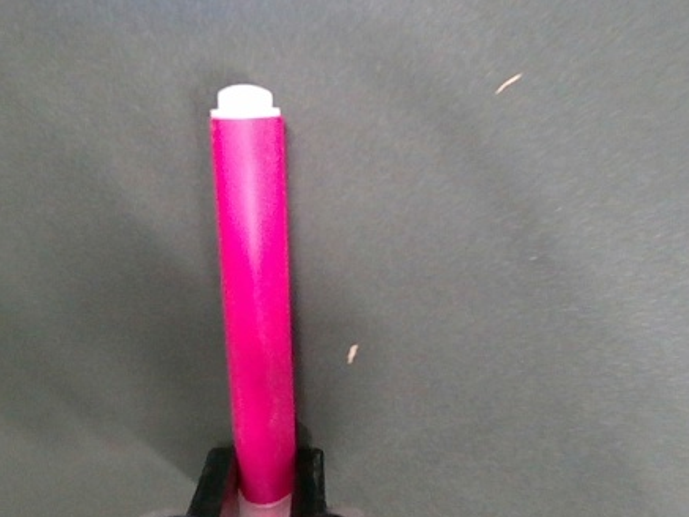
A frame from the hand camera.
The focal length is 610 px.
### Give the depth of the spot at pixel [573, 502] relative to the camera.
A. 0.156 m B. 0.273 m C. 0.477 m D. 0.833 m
A. 0.156 m

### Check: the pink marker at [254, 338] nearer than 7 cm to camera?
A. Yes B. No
B. No

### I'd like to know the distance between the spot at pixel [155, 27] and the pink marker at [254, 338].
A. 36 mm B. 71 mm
B. 71 mm

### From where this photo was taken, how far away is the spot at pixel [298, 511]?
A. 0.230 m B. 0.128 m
B. 0.128 m

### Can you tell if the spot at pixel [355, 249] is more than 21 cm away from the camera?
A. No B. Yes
A. No

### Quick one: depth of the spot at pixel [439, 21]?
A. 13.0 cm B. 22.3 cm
A. 13.0 cm

